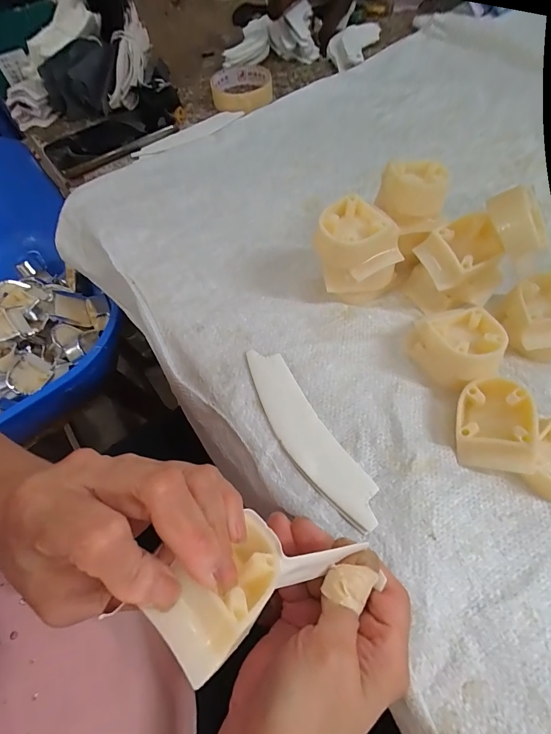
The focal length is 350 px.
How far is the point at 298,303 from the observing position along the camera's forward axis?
0.319 m

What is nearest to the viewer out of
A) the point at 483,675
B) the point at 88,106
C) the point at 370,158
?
the point at 483,675

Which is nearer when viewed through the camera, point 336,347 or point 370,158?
point 336,347

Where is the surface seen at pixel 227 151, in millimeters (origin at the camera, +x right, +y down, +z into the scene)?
(-60, -266, 427)

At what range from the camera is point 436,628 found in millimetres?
202

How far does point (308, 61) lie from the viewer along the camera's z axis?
1.832 feet

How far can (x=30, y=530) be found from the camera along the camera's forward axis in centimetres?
12.2

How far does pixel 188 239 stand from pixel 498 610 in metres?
0.393

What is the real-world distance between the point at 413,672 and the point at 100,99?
0.658 m

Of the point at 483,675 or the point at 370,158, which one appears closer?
the point at 483,675

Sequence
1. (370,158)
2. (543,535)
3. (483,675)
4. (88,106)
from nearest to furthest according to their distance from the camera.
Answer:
(483,675), (543,535), (370,158), (88,106)

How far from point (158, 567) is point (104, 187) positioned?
425 millimetres

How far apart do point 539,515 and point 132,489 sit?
254mm

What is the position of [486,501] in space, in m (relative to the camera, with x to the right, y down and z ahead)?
(0.143, 0.091, 0.234)

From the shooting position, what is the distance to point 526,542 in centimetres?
22.2

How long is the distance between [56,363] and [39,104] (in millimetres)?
353

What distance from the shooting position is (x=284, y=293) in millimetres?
323

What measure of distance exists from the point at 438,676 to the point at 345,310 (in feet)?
0.843

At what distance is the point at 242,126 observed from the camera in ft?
1.499

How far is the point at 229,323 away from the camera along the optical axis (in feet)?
1.029

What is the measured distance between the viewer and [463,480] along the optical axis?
241 millimetres

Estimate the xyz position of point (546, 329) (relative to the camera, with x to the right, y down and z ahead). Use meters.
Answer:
(0.202, -0.028, 0.257)

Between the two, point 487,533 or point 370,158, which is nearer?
point 487,533
